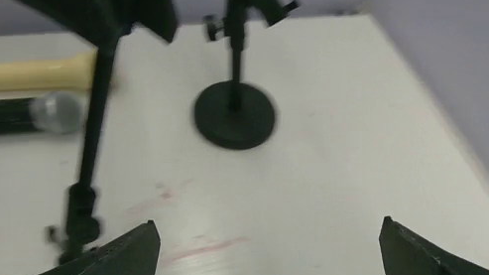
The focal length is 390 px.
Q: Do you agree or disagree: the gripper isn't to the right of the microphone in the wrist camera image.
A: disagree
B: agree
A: A
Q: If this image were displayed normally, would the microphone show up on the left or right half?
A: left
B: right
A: A
